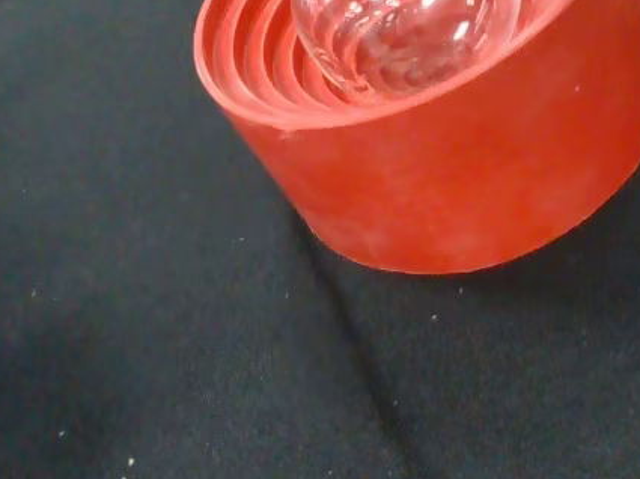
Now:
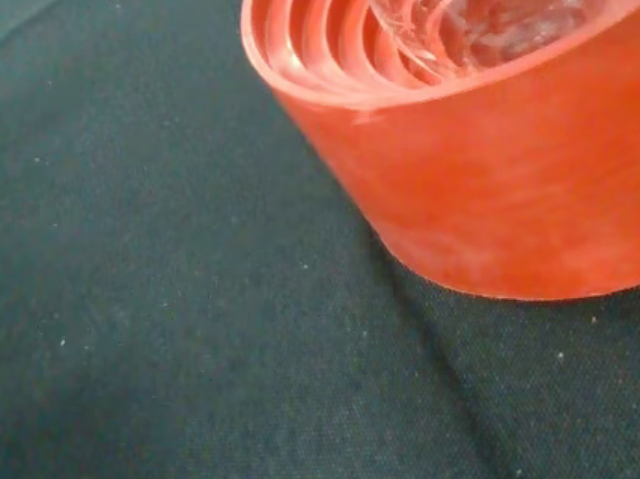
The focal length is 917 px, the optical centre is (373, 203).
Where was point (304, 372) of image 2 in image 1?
[237, 325]
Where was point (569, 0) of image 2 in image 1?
[457, 40]
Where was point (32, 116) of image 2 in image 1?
[0, 89]
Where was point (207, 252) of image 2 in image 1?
[159, 222]
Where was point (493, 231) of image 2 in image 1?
[385, 222]
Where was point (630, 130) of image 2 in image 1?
[483, 154]
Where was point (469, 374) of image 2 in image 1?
[365, 329]
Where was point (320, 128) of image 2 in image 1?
[254, 138]
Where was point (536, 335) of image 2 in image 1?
[418, 301]
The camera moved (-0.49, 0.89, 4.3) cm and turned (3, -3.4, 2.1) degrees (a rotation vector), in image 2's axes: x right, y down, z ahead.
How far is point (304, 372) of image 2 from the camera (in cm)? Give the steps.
Same point in image 1: (237, 325)
Lens distortion: small
Corrected for the turn = (237, 325) rotated by (-3, 3.4, -2.1) degrees = (297, 377)
Parallax in x = 297 − 304 = -7 px, too small to triangulate
Depth ≈ 17.1 cm
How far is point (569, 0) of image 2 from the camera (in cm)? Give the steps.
Same point in image 1: (457, 40)
Lens distortion: small
Corrected for the turn = (457, 40) rotated by (-3, 3.4, -2.1) degrees = (506, 84)
Parallax in y = 84 − 0 = 84 px
Pixels from centre = 84 − 203 = -119 px
Depth = (focal length × move down − pixels from centre × move ahead) ÷ parallax = (917 × 0.89 − (-119) × 4.3) ÷ 84 = (816.13 − (-511.7)) ÷ 84 = 1327.83 ÷ 84 = 15.8 cm
